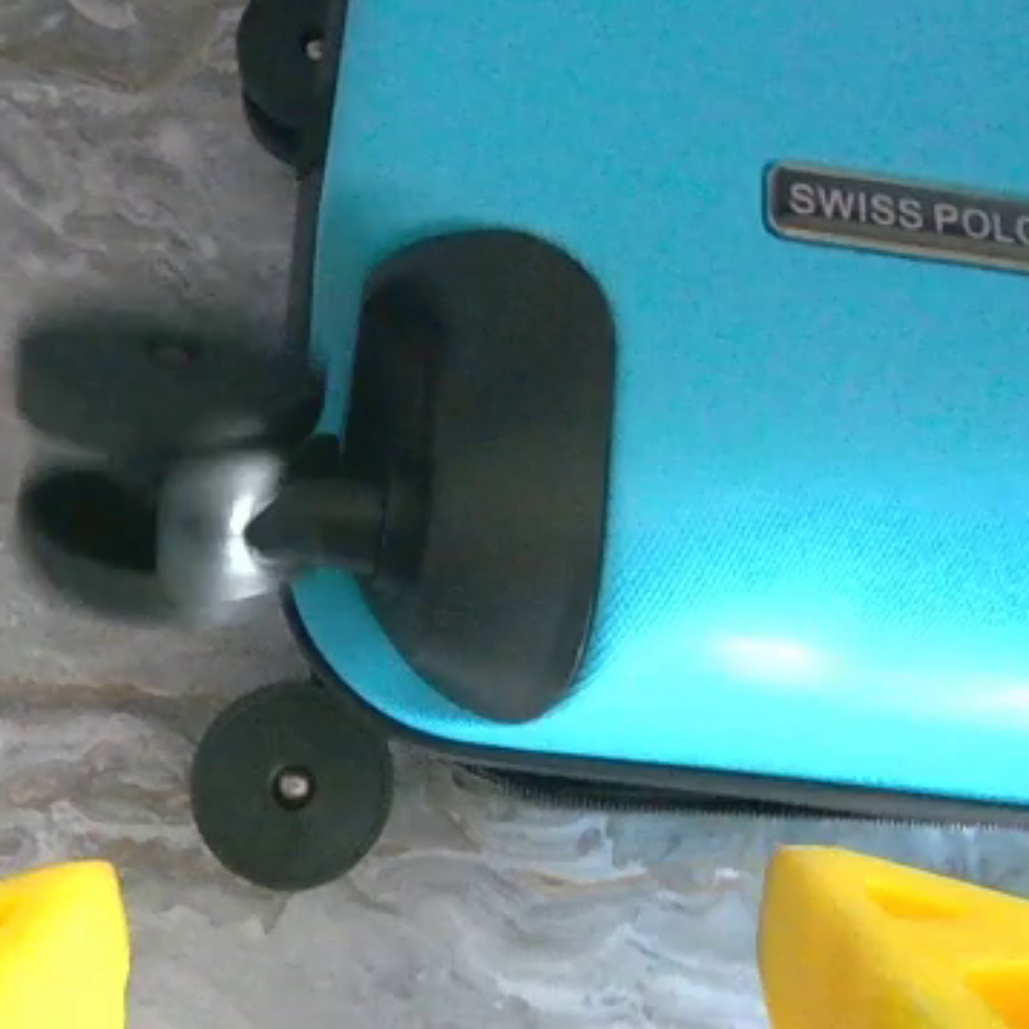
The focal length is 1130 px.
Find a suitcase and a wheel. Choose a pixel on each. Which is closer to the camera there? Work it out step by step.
Suitcase: pixel (791, 400), depth ≈ 18.3 cm
Wheel: pixel (285, 774), depth ≈ 31.6 cm
Comparison: 18.3 < 31.6
Closer: suitcase
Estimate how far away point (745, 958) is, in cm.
35.2
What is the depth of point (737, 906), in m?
0.357
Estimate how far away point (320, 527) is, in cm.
17.7
